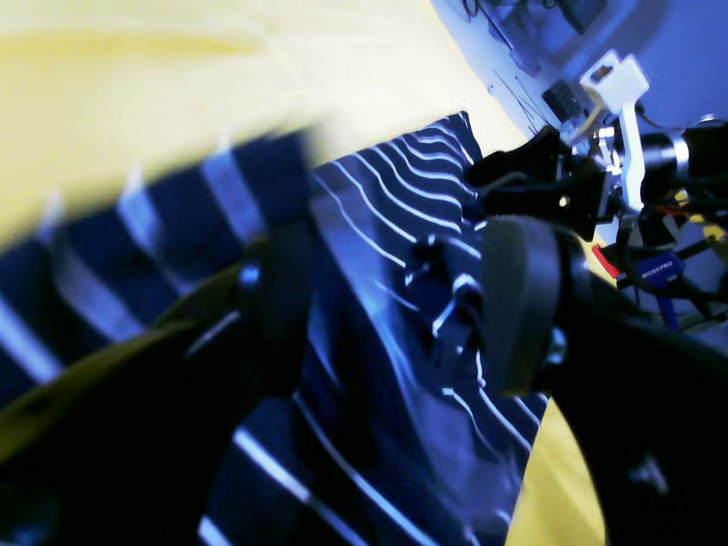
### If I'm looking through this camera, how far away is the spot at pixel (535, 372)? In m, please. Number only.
0.083

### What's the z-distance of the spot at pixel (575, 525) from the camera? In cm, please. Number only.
25.7

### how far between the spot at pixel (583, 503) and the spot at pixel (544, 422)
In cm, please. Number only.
6.1

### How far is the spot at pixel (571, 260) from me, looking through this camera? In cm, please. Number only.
7.9

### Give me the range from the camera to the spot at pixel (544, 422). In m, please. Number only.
0.291

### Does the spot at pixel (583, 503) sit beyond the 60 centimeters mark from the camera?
No

